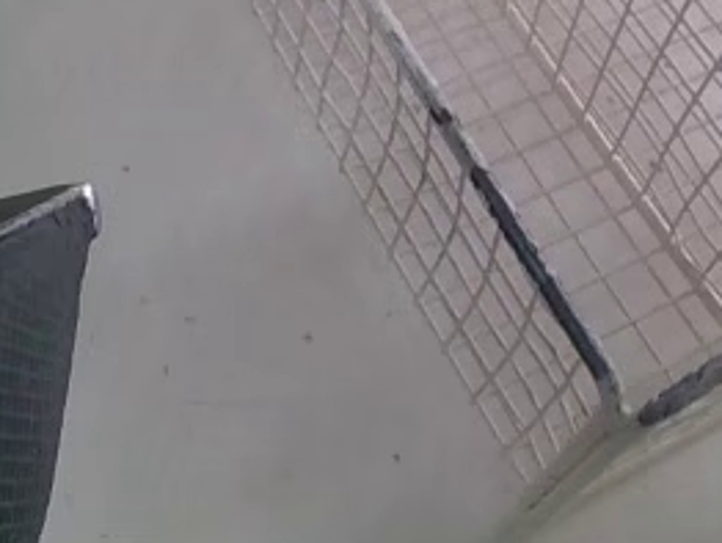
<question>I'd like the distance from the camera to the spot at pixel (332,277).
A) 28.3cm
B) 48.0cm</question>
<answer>A) 28.3cm</answer>
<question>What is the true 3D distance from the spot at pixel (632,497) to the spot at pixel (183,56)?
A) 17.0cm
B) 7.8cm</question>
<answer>A) 17.0cm</answer>
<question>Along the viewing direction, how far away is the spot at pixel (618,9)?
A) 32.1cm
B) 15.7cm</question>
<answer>A) 32.1cm</answer>
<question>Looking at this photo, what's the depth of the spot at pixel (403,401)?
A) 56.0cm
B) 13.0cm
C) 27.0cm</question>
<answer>C) 27.0cm</answer>
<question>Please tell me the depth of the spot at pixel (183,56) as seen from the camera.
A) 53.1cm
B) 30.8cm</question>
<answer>B) 30.8cm</answer>
